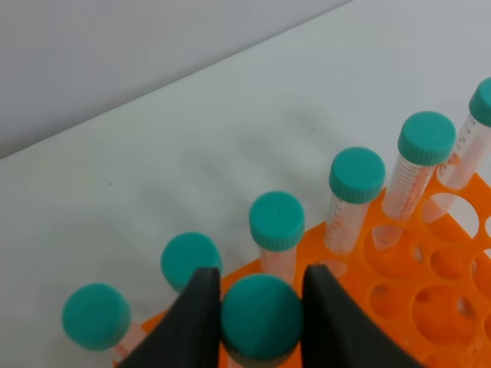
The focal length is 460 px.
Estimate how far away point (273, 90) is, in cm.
37.4
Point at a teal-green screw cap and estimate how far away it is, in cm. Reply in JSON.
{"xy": [192, 251], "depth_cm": 17.0}
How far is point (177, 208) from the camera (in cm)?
31.8
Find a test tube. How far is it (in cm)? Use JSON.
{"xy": [277, 218], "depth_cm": 17.2}
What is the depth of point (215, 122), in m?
0.36
